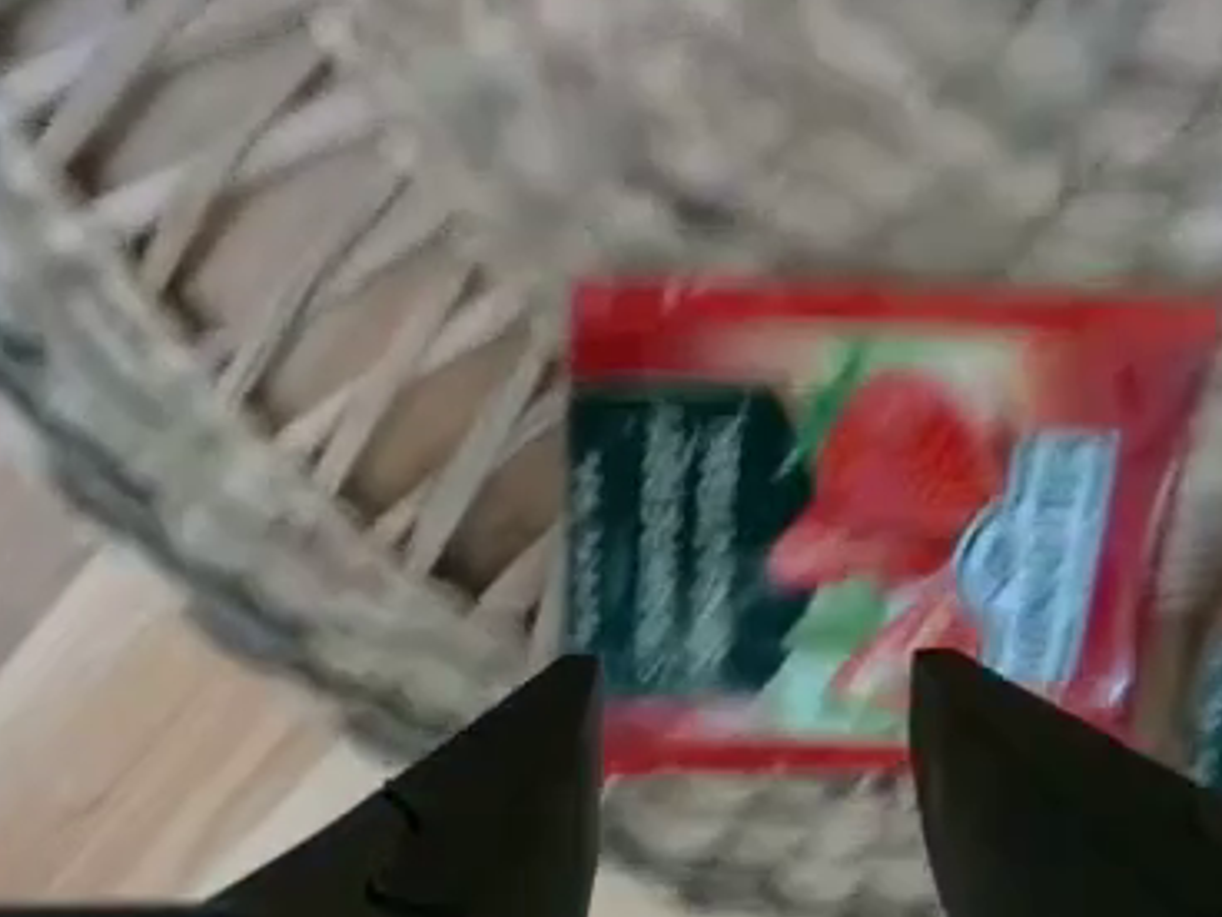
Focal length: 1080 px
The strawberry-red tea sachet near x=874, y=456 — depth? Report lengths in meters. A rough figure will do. 0.13 meters
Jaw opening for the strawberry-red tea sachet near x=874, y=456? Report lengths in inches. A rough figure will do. 3 inches
